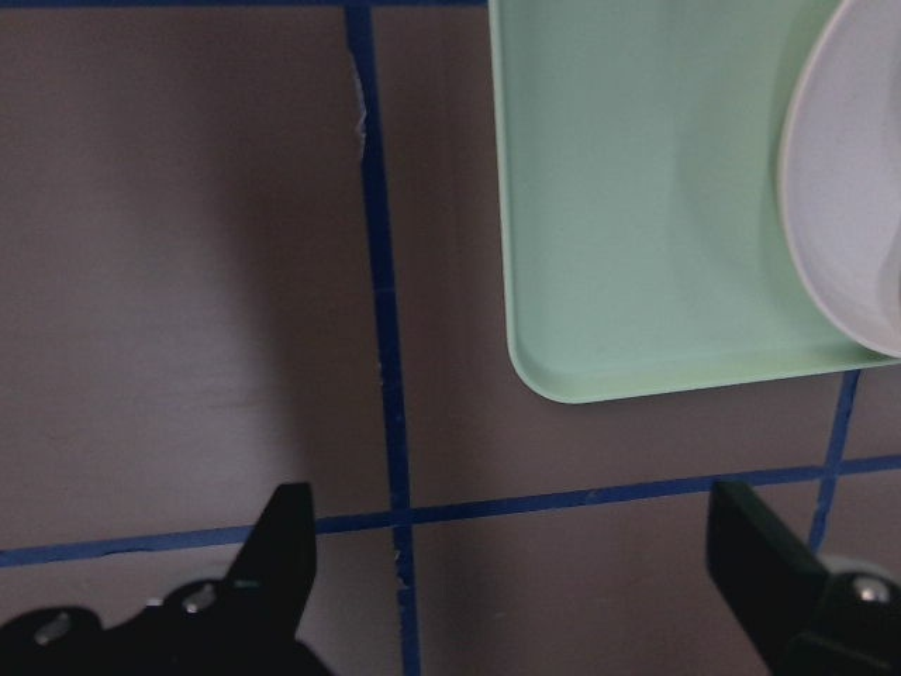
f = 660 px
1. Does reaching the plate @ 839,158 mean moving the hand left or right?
right
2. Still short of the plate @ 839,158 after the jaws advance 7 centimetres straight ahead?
yep
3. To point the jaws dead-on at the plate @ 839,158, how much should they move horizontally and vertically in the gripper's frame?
right by 15.3 centimetres, up by 8.8 centimetres
